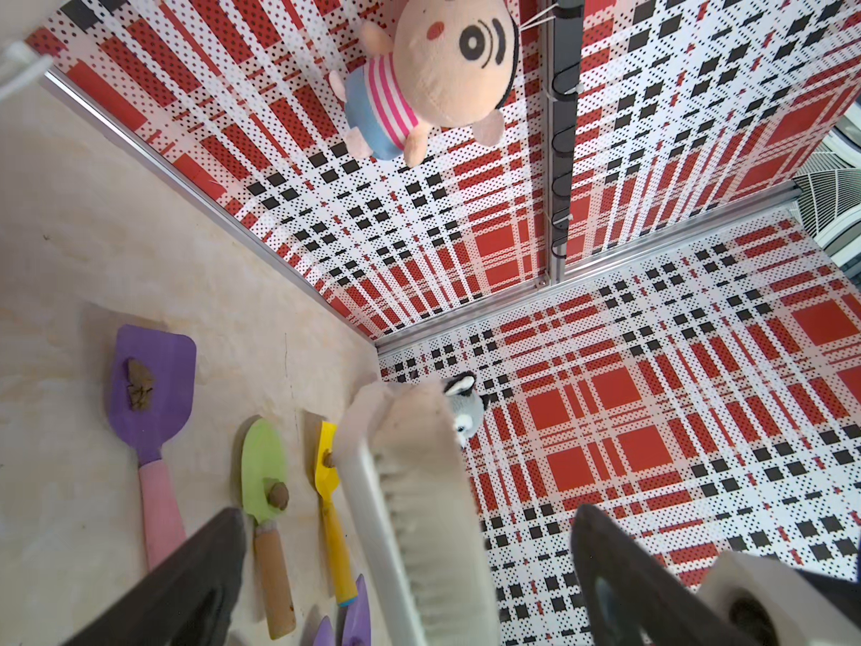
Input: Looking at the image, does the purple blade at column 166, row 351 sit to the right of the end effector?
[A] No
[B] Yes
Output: [A]
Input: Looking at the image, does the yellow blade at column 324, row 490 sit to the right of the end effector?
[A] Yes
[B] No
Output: [B]
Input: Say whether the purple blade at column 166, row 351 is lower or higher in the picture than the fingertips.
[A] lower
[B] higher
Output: [B]
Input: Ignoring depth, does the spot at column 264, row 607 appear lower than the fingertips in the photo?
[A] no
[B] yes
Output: [B]
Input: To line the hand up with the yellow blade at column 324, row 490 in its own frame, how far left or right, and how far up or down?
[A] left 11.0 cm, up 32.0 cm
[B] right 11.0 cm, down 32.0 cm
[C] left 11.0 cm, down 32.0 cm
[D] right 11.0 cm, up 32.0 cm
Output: [C]
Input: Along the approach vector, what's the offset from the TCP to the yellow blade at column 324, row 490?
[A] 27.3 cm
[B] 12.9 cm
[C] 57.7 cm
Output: [A]
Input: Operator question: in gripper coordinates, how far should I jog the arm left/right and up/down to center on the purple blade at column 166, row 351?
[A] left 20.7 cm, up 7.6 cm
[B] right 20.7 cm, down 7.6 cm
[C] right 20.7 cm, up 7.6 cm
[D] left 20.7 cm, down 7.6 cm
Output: [D]
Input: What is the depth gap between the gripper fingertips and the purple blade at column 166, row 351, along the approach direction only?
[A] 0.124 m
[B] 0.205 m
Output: [B]
